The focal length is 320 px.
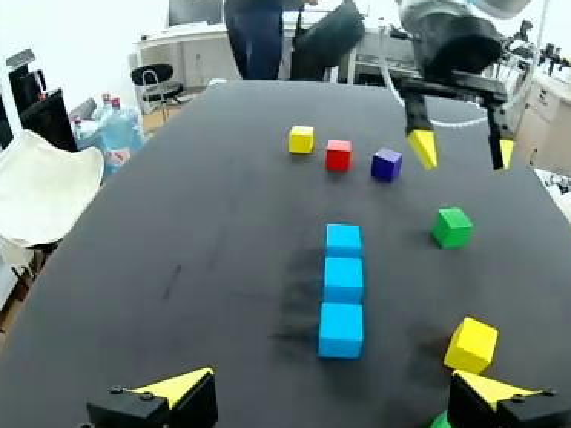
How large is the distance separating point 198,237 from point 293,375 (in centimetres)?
17.8

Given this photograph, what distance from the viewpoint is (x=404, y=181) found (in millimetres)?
404

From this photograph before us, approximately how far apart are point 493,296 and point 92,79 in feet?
9.115

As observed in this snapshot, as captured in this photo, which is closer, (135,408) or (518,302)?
(135,408)

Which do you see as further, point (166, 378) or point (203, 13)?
point (203, 13)

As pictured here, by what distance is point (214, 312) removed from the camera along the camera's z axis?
0.258 metres

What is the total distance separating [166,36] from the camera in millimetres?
2296

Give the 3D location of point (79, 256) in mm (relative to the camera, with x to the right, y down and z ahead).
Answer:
(-239, 40, 315)

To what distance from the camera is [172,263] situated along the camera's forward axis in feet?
0.996

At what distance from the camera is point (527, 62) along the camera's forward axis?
1.570 meters

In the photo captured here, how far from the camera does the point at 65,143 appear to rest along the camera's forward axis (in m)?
1.505

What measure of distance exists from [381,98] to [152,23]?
9.590ft

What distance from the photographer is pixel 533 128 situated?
157.6 centimetres

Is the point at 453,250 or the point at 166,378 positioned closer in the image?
the point at 166,378

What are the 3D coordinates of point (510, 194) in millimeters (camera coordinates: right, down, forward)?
(325, -40, 391)

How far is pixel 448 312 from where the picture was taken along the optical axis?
0.807 ft

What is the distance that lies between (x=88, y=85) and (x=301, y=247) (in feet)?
8.427

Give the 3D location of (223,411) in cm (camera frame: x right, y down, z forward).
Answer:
(-4.8, 13.4, 19.1)

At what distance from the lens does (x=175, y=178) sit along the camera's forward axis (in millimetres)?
424

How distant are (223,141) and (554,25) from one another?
2983 mm

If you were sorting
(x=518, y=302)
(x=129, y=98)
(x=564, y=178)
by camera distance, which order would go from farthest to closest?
(x=129, y=98) > (x=564, y=178) > (x=518, y=302)

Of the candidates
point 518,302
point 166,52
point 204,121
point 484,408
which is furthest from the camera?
point 166,52

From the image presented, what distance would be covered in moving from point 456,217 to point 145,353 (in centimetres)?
32.0
